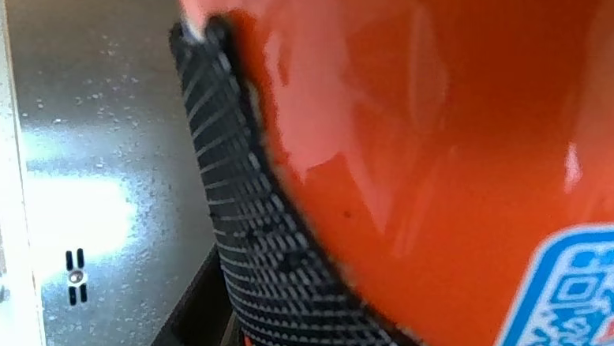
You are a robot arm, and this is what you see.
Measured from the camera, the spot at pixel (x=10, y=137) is 365 millimetres away.
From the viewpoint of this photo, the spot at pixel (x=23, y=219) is 382 millimetres away.
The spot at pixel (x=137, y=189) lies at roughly 431 millimetres from the camera.
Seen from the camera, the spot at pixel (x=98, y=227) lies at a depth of 413 millimetres.
